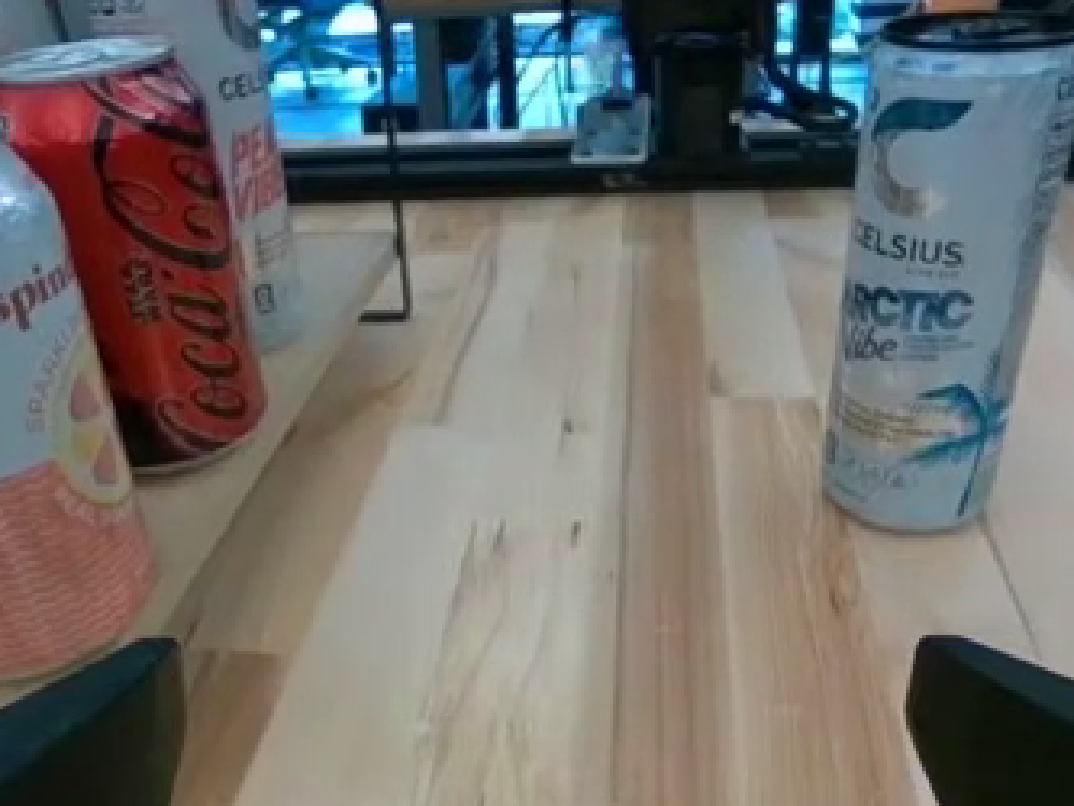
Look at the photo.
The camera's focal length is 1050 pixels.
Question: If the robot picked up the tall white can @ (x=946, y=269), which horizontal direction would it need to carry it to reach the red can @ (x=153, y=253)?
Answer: left

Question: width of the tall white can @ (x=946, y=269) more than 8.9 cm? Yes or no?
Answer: no

